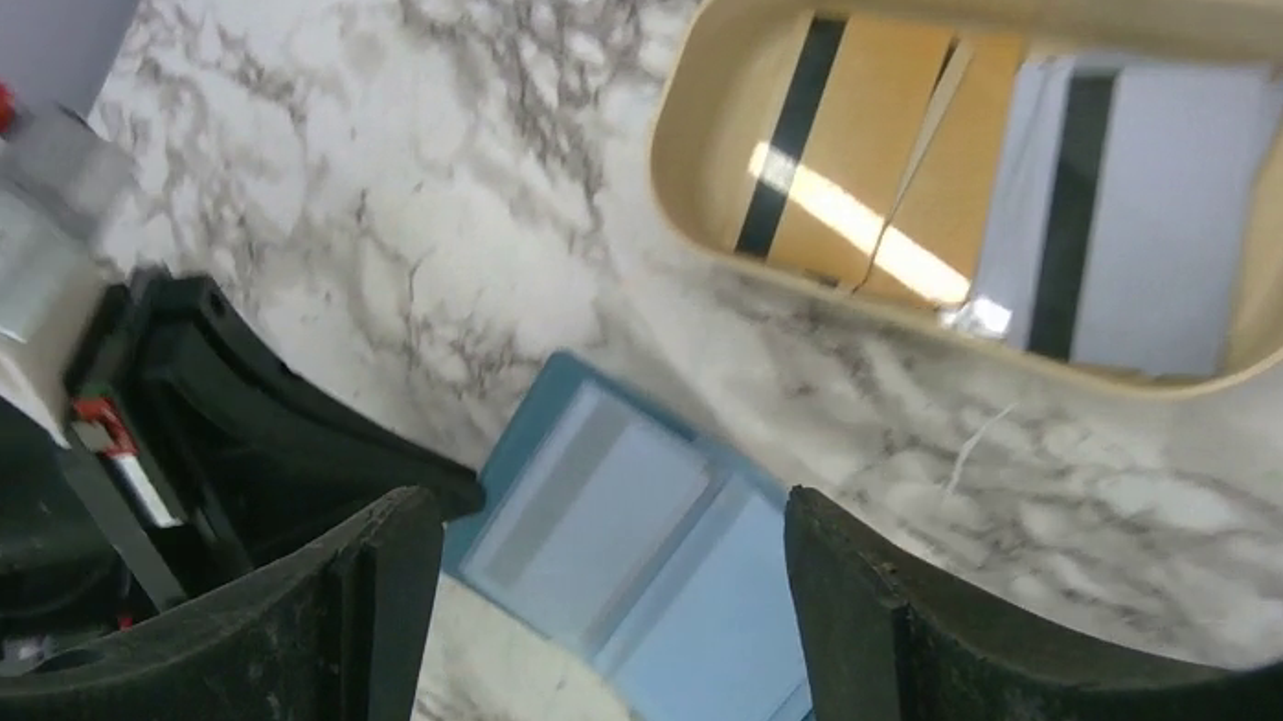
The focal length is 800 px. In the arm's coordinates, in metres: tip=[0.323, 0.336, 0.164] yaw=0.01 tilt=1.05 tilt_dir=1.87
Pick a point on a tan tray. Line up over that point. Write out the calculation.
Tan tray: at (1078, 10)
Spot straight below the gripper: (812, 495)
Offset right in the image: about 0.090 m
Offset up in the image: about 0.135 m
Image right, in the arm's axes = (cos(yaw), sin(yaw)) = (cos(0.01), sin(0.01)) = (1.000, 0.010)
Image up, in the arm's axes = (-sin(yaw), cos(yaw)) = (-0.010, 1.000)
Move = offset right * image right + offset up * image up = 0.090 * (1.000, 0.010) + 0.135 * (-0.010, 1.000) = (0.089, 0.136) m
New position = tip + move = (0.323, 0.336) + (0.089, 0.136) = (0.412, 0.472) m
Length of the move = sqrt(0.089^2 + 0.136^2) = 0.163 m
Lined up before the move (within 0.02 m)? 0.163 >= 0.02, so no
